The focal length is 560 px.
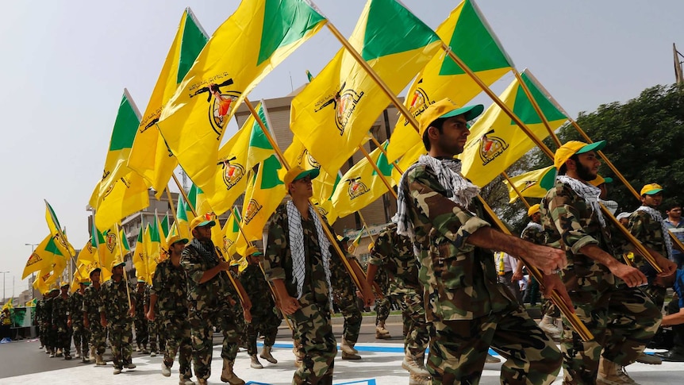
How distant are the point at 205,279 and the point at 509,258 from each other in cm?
821

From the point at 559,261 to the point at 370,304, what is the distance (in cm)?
273

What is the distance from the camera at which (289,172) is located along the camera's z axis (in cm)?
527

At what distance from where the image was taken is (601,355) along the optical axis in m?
4.48

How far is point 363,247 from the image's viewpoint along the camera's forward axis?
40.4 meters

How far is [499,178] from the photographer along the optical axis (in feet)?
117

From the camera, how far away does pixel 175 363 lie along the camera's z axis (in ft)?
36.0

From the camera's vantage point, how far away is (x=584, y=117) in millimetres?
26516

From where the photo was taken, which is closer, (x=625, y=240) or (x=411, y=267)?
(x=625, y=240)

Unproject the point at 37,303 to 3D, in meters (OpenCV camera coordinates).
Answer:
(-11.72, 4.28, 21.55)

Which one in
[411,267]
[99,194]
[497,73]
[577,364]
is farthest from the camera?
[99,194]

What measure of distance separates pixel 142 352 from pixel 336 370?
30.6ft

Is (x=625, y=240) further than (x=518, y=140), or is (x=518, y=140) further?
(x=518, y=140)

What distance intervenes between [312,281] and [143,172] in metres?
4.16

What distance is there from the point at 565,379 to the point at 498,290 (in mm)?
1590

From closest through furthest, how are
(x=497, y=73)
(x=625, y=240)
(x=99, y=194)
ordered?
(x=625, y=240) → (x=497, y=73) → (x=99, y=194)

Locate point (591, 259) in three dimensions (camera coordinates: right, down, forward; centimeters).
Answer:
(191, 52, 429)

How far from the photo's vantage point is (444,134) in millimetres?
3410

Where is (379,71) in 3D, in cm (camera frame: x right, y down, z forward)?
(45, -143, 663)

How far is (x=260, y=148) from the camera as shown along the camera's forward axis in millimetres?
10141

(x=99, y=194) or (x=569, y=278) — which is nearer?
(x=569, y=278)

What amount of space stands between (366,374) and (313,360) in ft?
9.16

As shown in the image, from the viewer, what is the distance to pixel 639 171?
23266 millimetres
